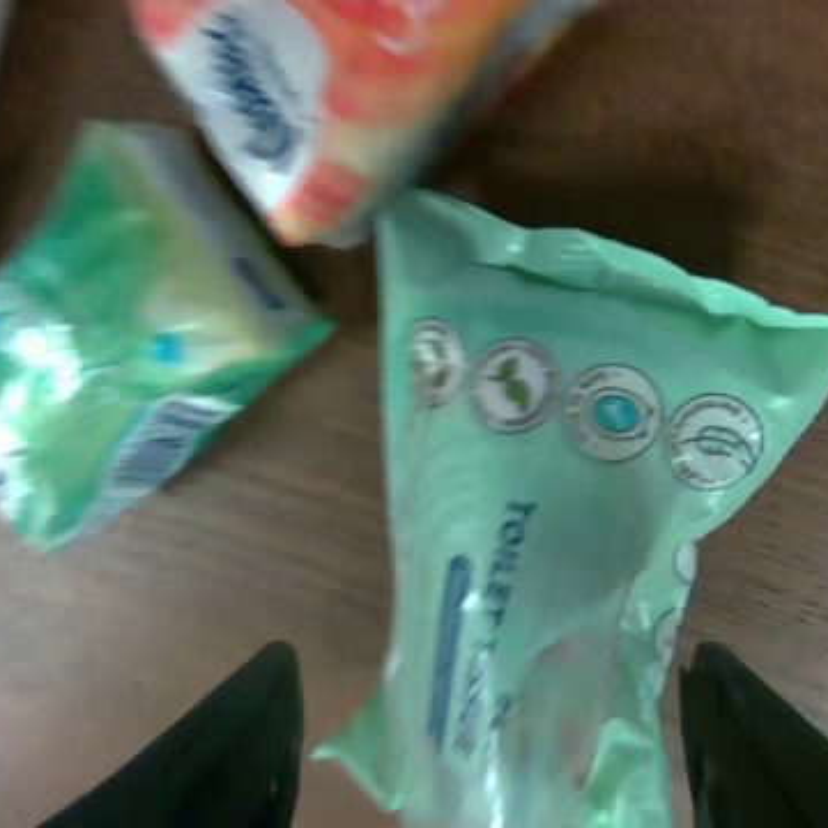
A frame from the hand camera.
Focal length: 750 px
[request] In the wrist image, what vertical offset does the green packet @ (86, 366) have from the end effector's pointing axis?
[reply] up 0.025 m
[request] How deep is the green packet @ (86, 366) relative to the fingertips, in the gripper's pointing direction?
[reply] about 0.047 m
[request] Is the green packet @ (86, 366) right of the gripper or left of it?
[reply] left
